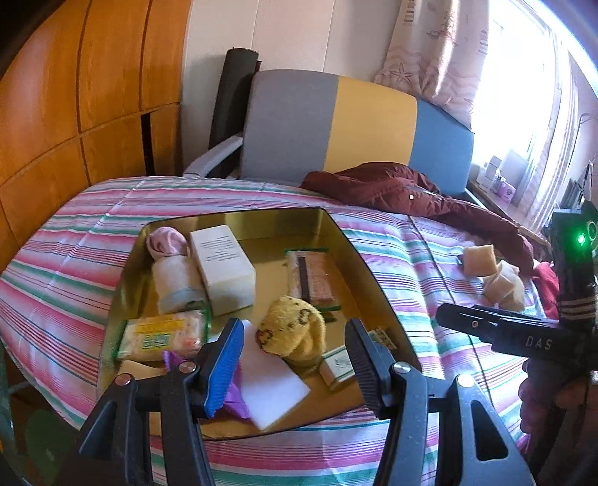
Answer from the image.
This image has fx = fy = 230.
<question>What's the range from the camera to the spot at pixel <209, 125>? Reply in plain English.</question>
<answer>The distance from the camera to the spot at pixel <209, 125> is 112.1cm.</answer>
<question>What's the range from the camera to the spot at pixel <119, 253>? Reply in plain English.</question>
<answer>The distance from the camera to the spot at pixel <119, 253> is 29.4cm.</answer>
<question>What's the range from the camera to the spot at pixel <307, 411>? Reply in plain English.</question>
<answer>The distance from the camera to the spot at pixel <307, 411> is 17.7cm.</answer>
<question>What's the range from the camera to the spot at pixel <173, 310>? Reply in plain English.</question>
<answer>The distance from the camera to the spot at pixel <173, 310> is 20.4cm.</answer>
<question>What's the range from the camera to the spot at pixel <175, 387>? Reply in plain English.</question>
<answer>The distance from the camera to the spot at pixel <175, 387> is 6.2cm.</answer>
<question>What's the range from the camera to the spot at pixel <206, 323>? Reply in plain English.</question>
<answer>The distance from the camera to the spot at pixel <206, 323> is 20.0cm.</answer>
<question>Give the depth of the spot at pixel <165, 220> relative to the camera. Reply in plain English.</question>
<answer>The spot at pixel <165, 220> has a depth from the camera of 28.9cm.</answer>
